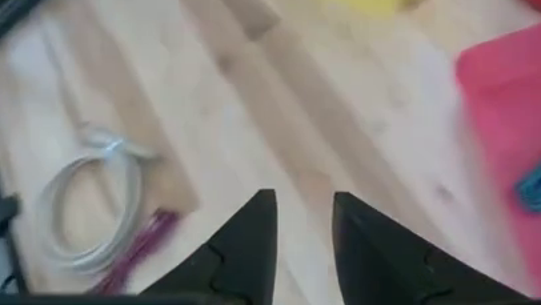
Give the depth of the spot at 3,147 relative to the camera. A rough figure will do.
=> 569 mm
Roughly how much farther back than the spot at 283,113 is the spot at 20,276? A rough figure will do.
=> 76 mm
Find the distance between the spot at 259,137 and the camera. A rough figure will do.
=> 428 mm
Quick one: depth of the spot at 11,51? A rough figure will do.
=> 614 mm
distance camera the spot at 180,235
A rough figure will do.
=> 435 mm
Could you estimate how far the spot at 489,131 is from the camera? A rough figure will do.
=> 351 mm
